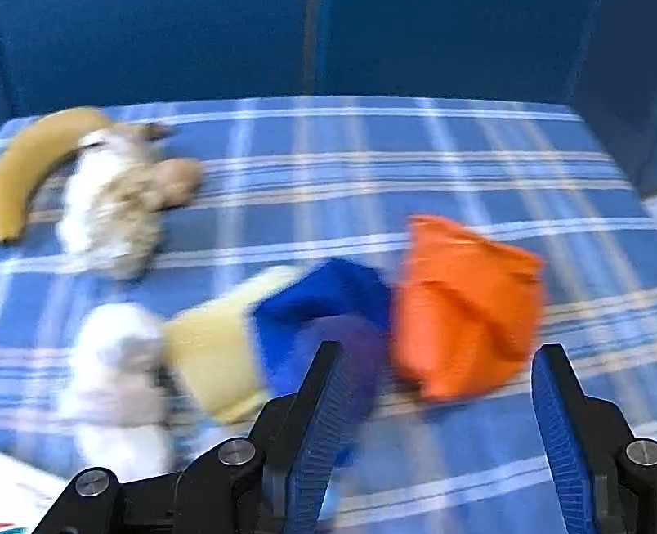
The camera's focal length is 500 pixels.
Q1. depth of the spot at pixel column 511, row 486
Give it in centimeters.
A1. The estimated depth of the spot at pixel column 511, row 486 from the camera is 19.7 cm.

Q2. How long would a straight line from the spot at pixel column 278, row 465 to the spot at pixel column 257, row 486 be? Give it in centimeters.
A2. The direct distance between the spot at pixel column 278, row 465 and the spot at pixel column 257, row 486 works out to 0.5 cm.

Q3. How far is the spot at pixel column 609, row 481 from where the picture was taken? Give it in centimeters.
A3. The depth of the spot at pixel column 609, row 481 is 6.5 cm.

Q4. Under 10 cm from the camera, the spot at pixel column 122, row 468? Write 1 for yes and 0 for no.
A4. 0

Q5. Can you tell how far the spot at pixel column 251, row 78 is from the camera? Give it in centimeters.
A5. The distance from the camera to the spot at pixel column 251, row 78 is 58.7 cm.

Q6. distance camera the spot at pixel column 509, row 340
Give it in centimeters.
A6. In this image, the depth of the spot at pixel column 509, row 340 is roughly 21.9 cm.

